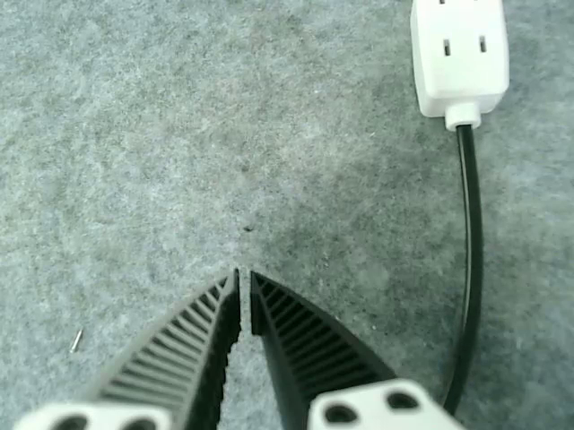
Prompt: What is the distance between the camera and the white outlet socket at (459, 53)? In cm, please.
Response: 14.0

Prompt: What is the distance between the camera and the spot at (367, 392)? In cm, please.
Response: 7.3

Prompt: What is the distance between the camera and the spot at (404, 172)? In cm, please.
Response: 14.4

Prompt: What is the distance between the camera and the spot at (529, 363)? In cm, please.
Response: 12.7

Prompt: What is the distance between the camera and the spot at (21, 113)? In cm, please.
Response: 18.5

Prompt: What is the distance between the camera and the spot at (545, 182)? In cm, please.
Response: 13.3

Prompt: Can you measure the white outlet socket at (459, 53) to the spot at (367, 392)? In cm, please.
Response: 11.9

